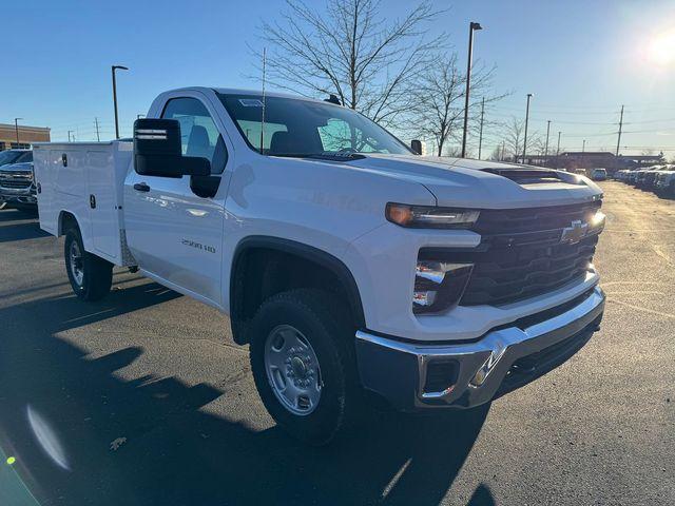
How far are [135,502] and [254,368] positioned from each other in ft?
3.23

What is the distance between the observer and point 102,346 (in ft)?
15.1

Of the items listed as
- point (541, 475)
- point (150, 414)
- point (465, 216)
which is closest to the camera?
point (465, 216)

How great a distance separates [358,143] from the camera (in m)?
4.18

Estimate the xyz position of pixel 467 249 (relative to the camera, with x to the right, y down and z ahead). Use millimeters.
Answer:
(595, -17, 2365)

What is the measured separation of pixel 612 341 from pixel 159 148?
433 cm

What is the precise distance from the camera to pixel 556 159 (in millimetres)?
58844

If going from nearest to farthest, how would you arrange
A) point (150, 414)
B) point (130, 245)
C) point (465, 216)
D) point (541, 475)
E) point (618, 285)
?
point (465, 216) < point (541, 475) < point (150, 414) < point (130, 245) < point (618, 285)

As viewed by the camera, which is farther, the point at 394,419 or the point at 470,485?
the point at 394,419

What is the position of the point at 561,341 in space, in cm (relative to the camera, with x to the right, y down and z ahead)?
(120, 47, 278)

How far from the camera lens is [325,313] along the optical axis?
2723 millimetres

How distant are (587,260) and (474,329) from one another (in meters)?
1.42

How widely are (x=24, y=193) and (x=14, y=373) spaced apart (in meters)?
11.8

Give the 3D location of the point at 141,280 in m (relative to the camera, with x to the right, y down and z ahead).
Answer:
(-2.64, 0.38, 7.00)

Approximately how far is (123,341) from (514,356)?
3.61 m

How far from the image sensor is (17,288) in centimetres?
657

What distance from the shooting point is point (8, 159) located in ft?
53.1

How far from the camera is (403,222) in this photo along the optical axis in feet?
7.71

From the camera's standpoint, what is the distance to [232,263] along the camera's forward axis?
327 cm

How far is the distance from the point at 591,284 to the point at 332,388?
5.86 feet

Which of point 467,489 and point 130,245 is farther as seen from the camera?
point 130,245

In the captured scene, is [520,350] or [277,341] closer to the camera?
[520,350]

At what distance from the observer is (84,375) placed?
399cm
